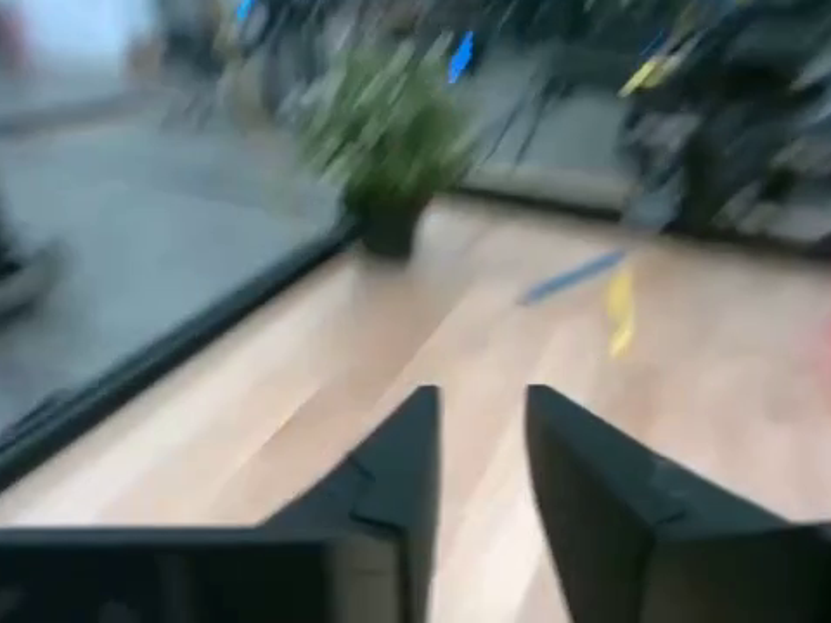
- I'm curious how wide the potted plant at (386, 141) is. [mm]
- 134 millimeters
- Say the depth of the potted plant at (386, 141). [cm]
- 48.5 centimeters
